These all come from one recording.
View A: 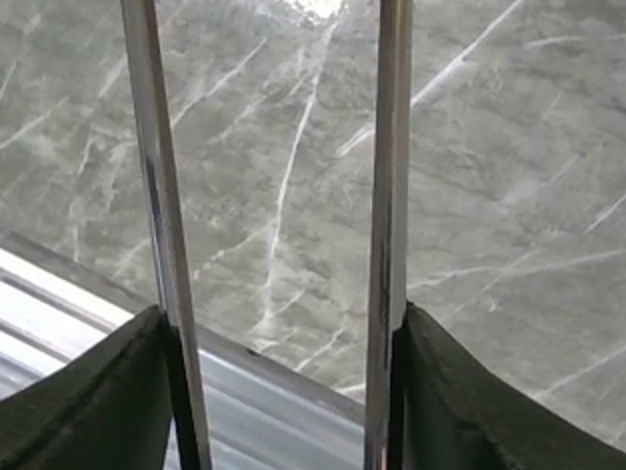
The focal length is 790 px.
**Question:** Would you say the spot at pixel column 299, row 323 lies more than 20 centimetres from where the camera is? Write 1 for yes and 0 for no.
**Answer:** 1

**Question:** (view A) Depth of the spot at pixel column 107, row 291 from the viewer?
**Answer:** roughly 35.2 centimetres

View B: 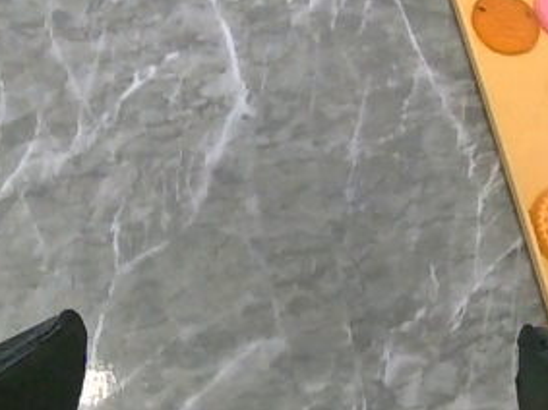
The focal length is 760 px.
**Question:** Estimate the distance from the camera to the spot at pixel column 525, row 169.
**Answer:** roughly 43.4 centimetres

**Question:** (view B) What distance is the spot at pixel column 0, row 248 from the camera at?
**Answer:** roughly 37.5 centimetres

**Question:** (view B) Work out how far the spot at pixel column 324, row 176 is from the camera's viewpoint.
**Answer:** roughly 41.5 centimetres

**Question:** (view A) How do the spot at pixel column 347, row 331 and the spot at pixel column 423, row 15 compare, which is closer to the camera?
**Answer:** the spot at pixel column 423, row 15

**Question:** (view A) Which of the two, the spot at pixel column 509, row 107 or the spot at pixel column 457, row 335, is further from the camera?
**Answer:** the spot at pixel column 457, row 335

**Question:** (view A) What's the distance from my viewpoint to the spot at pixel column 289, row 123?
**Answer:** roughly 29.2 centimetres

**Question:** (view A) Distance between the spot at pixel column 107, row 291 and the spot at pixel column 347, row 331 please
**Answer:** roughly 11.0 centimetres

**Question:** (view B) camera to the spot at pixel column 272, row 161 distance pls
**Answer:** roughly 41.2 centimetres

